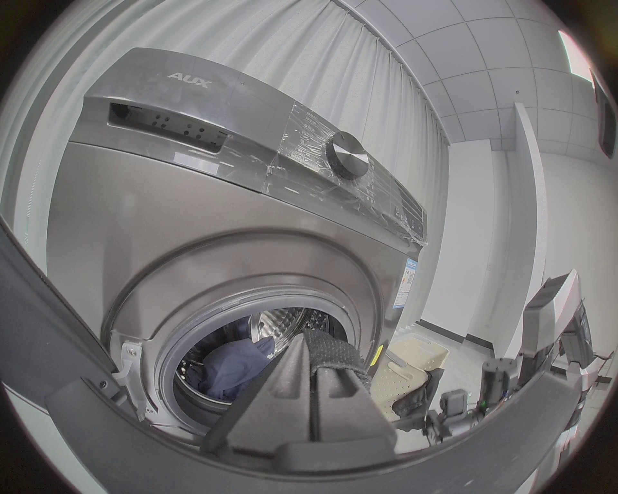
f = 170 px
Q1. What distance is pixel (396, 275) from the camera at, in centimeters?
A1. Pixel (396, 275) sits about 29.4 cm away.

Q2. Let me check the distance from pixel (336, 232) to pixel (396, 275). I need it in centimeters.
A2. ~18.0 cm

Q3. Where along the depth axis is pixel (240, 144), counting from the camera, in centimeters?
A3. About 12.2 cm from the camera.

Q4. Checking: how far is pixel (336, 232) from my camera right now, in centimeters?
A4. About 19.8 cm.

